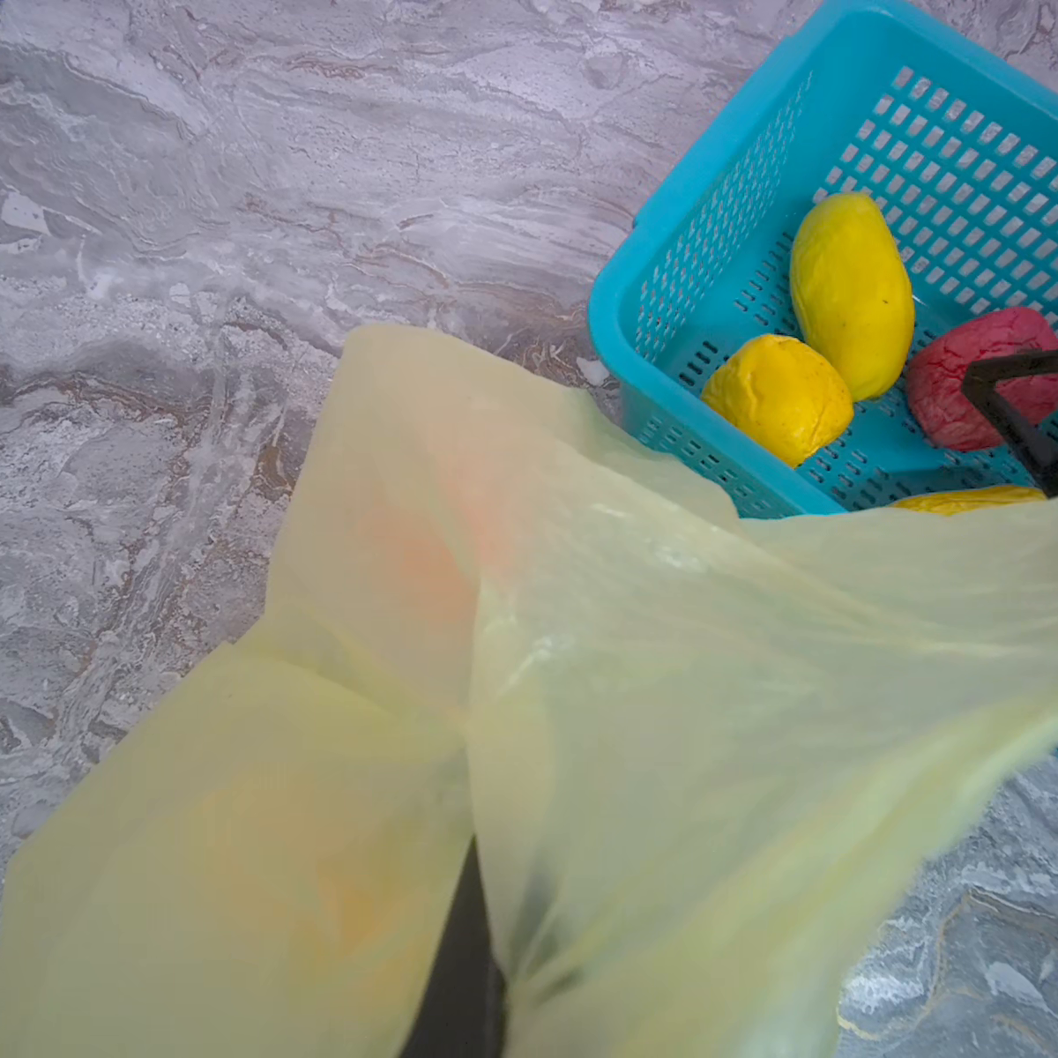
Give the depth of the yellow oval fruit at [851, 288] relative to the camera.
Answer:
Approximately 0.324 m
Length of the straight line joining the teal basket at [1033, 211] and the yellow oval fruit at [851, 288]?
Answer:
Approximately 0.106 m
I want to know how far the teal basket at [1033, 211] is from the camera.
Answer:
Approximately 0.322 m
